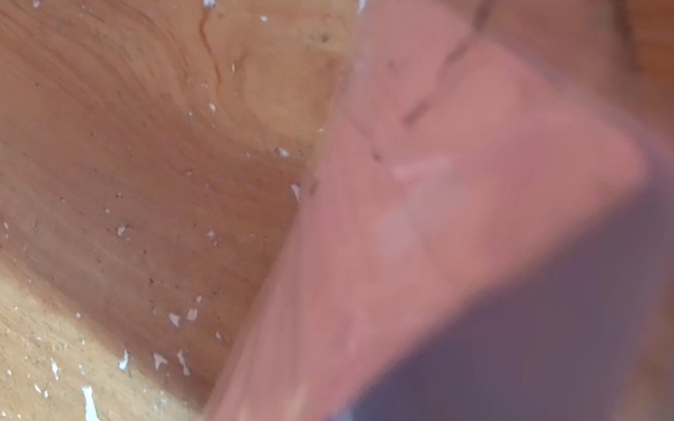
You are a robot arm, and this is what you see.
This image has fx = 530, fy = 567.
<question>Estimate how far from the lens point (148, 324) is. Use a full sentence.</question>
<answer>The distance between the lens and point (148, 324) is 16.9 cm.</answer>
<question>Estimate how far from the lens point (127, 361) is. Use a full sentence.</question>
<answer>The distance between the lens and point (127, 361) is 17.7 cm.</answer>
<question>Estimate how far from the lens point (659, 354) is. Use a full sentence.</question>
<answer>The distance between the lens and point (659, 354) is 10.4 cm.</answer>
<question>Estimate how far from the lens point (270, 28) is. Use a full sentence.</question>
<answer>The distance between the lens and point (270, 28) is 13.0 cm.</answer>
